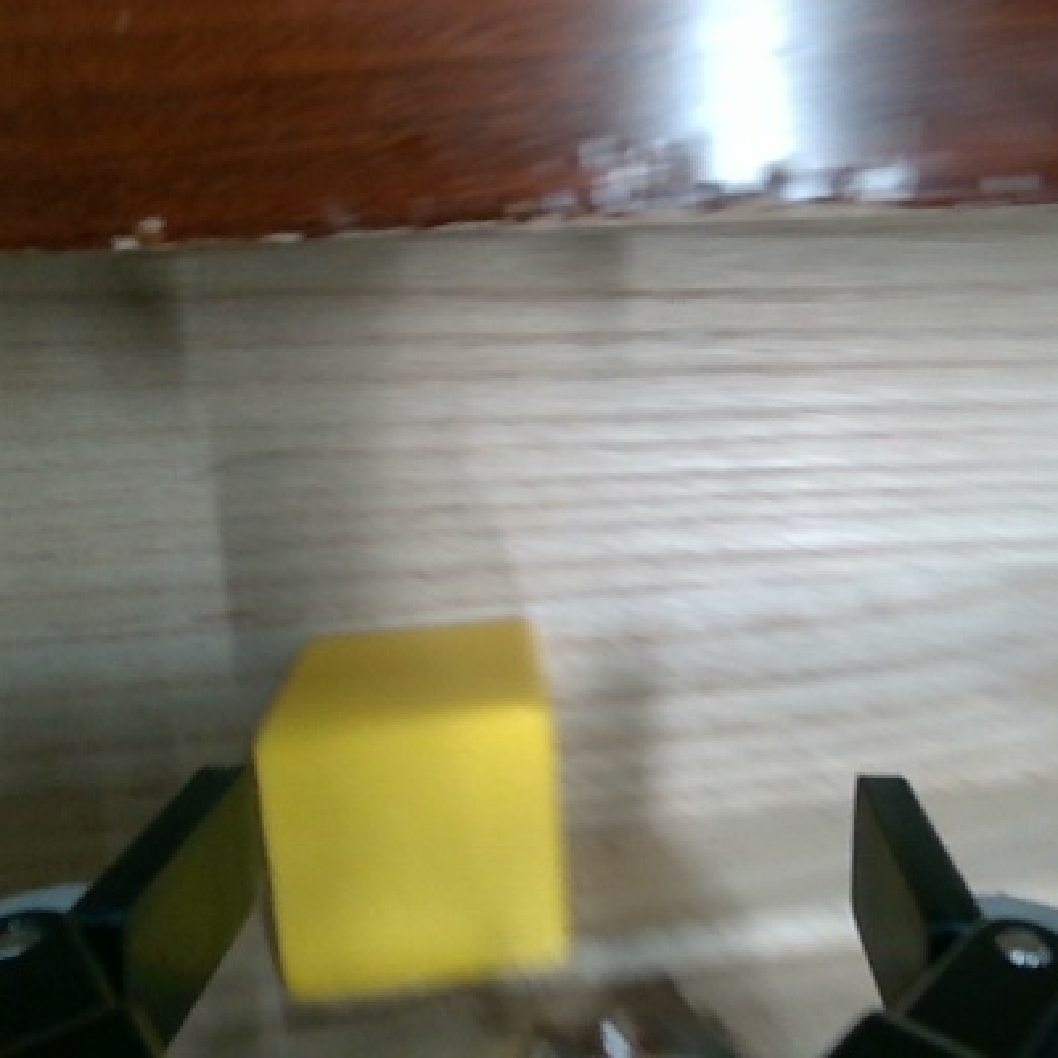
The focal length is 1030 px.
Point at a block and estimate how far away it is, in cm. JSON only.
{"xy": [413, 808], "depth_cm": 16.4}
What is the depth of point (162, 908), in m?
0.121
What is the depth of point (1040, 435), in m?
0.233
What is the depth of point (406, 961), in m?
0.166
